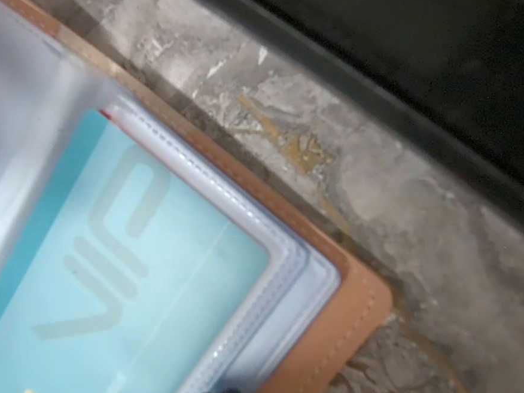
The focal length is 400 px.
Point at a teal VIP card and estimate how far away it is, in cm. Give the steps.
Position in the image: (128, 275)
Opposite edges: (11, 252), (184, 380)
Span in the image = √((184 − 11)² + (380 − 252)²) = 215 px
True span ≈ 5.5 cm
Distance = focal length × true span / span in the image = 400 × 5.5 / 215 = 10.2 cm
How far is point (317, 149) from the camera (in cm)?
9.2
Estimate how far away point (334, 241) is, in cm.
9.2
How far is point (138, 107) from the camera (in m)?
0.097
